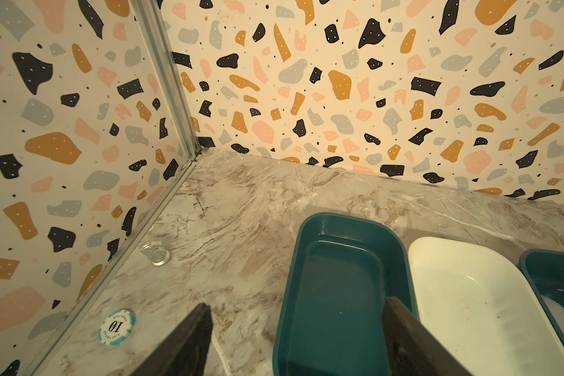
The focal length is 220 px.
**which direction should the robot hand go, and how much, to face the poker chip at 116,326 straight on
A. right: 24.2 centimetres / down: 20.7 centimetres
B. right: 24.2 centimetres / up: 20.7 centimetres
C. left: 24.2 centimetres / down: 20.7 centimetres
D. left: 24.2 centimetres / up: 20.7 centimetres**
C

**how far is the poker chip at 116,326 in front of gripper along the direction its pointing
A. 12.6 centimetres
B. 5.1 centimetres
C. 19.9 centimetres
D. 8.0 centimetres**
A

